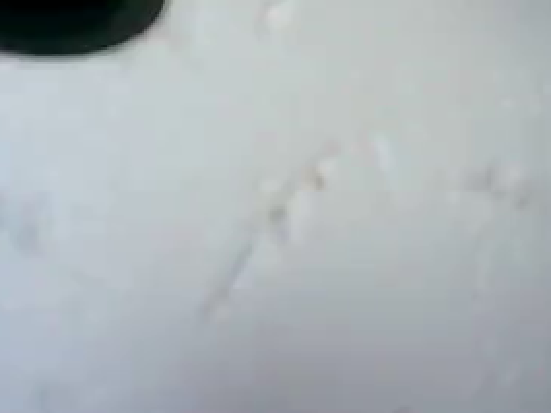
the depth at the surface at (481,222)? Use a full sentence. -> Measured from the camera, the surface at (481,222) is 234 mm away.
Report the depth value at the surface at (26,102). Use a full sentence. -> From the viewpoint of this photo, the surface at (26,102) is 214 mm away.
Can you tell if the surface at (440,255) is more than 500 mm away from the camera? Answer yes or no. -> No
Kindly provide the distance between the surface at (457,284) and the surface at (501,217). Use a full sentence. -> The segment joining the surface at (457,284) and the surface at (501,217) has a length of 28 mm.
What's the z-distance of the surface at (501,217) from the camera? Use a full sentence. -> Judging by eye, the surface at (501,217) is 234 mm from the camera.
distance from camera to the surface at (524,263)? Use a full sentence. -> Measured from the camera, the surface at (524,263) is 239 mm away.
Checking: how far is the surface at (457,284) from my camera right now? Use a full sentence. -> The estimated depth of the surface at (457,284) from the camera is 240 mm.
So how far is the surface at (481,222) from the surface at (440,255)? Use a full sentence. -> The real-world distance between the surface at (481,222) and the surface at (440,255) is approximately 18 mm.
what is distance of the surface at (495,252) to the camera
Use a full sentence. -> From the viewpoint of this photo, the surface at (495,252) is 237 mm away.
